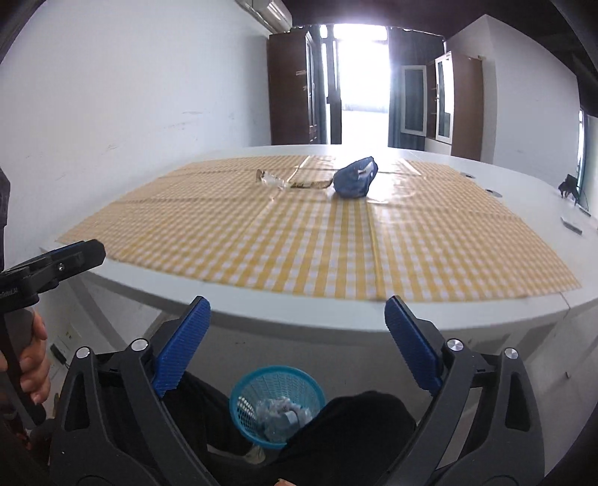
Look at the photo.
camera to point (x=345, y=415) distance pls
10.7 in
please estimate depth for point (x=417, y=240)
12.0 in
From where this photo was taken, how far away is point (x=339, y=60)?
108.9 in
What depth would a depth sensor at the camera report for point (x=477, y=150)?
71.6 in
